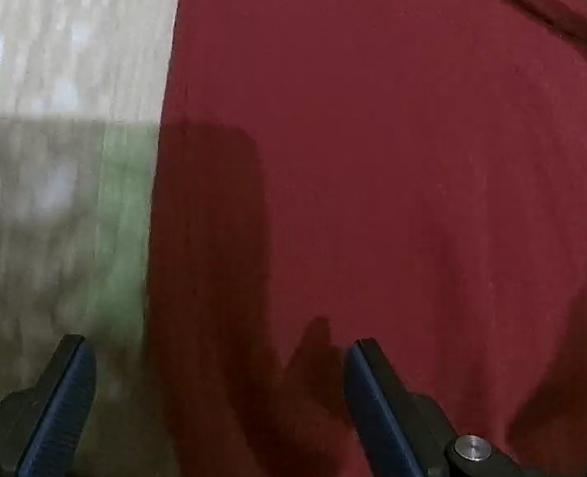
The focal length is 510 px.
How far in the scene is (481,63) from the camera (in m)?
0.24

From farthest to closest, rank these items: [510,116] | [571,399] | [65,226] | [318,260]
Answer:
1. [510,116]
2. [571,399]
3. [318,260]
4. [65,226]

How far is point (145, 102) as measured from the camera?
0.14m

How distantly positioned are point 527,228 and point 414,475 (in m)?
0.16

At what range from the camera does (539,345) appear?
19.2cm

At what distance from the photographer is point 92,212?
0.399ft

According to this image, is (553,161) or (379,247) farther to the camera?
(553,161)

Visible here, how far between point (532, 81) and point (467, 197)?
0.413 feet

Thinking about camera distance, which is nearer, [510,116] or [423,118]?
[423,118]

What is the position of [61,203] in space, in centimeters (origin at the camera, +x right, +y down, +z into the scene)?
(-5.8, -0.9, 11.8)

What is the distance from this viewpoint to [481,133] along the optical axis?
0.21m

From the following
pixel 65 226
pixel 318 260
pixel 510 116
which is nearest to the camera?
pixel 65 226

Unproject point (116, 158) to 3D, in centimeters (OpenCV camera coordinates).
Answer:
(-4.8, -2.2, 13.0)

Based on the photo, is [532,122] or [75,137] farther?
[532,122]

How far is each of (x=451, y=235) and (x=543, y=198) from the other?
0.259 feet

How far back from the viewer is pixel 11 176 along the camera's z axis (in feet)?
0.37

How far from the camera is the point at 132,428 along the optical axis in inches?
4.37

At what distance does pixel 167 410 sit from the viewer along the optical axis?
0.380ft

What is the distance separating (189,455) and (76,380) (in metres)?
0.04

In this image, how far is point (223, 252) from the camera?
135 mm

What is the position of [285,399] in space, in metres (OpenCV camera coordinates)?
(-0.001, 0.043, 0.131)

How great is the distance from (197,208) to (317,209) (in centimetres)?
3.9

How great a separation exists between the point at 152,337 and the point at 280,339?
0.04 meters
